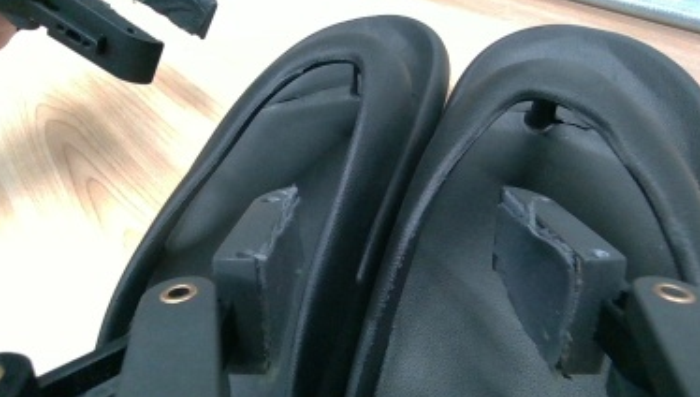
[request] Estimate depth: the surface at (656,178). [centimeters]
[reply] Approximately 12.1 centimeters.
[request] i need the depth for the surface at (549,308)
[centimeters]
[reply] The depth is 7.7 centimeters.
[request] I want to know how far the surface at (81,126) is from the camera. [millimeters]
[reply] 292 millimeters.
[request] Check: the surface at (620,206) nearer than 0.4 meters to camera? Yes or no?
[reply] Yes
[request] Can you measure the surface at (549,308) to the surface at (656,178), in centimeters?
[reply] About 7.6 centimeters apart.
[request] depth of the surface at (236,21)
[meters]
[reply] The surface at (236,21) sits about 0.311 meters away.
